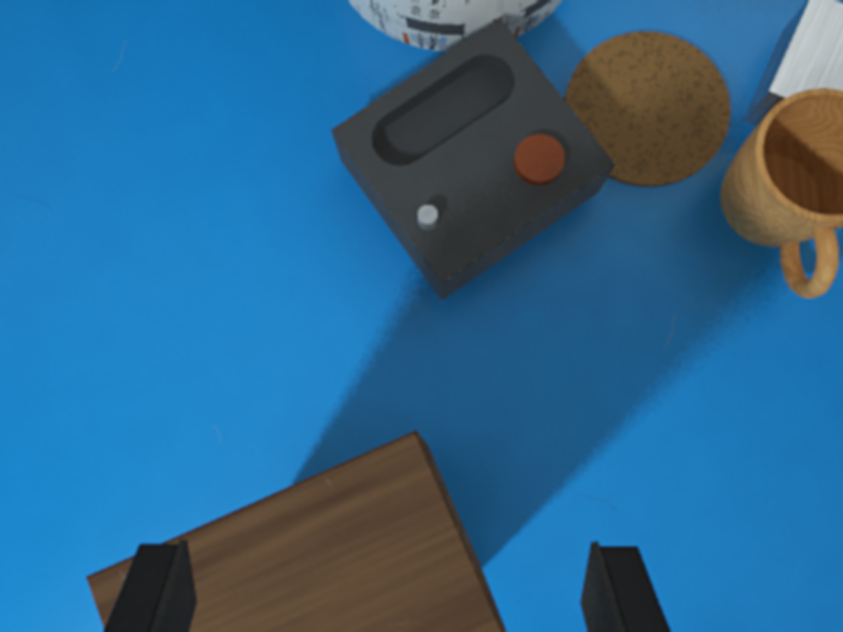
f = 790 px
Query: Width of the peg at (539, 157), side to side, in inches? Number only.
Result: 1.0
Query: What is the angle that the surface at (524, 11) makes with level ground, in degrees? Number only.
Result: 87
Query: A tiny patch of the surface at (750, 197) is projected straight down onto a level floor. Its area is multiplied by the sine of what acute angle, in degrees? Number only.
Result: 3
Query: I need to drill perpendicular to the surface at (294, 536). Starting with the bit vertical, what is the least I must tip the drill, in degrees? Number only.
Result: 0
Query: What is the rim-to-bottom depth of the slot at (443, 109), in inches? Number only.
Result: 0.6
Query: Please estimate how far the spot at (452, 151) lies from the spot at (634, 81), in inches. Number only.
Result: 5.2
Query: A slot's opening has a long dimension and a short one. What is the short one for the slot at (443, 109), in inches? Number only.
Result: 1.2
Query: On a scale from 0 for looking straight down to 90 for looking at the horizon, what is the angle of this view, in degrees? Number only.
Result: 10
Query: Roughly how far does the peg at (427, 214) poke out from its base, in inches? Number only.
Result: 0.4
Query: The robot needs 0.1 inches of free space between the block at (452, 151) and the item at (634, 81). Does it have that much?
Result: Yes
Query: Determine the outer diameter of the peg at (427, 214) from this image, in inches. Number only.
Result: 0.4
